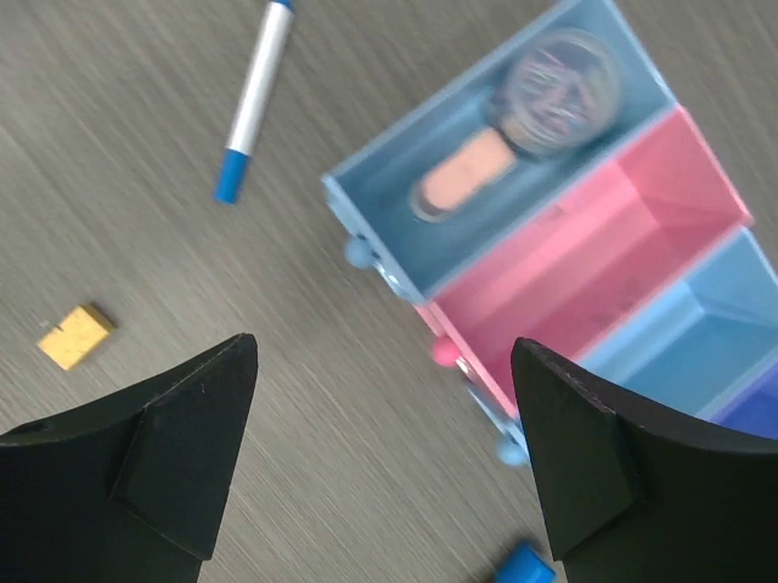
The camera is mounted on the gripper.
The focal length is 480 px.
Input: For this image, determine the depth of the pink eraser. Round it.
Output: The distance from the camera to the pink eraser is 26 cm.
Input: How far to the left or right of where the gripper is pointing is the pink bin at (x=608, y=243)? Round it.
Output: Measured left/right from the fingertips, the pink bin sits 15 cm to the right.
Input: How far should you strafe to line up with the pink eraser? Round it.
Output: Laterally, the pink eraser lies away from the gripper tips by 4 cm to the right.
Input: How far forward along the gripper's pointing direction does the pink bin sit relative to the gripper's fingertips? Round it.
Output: In the gripper's forward direction, the gap from the tips to the pink bin measures 14 cm.
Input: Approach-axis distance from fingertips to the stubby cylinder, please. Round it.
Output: Measured along the approach axis, the fingertips are short of the stubby cylinder by 17 cm.
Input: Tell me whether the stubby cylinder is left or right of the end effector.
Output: Horizontally, the stubby cylinder is offset from the gripper to the right.
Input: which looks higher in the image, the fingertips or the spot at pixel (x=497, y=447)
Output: The fingertips are higher in the image.
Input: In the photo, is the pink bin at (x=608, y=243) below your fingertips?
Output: No.
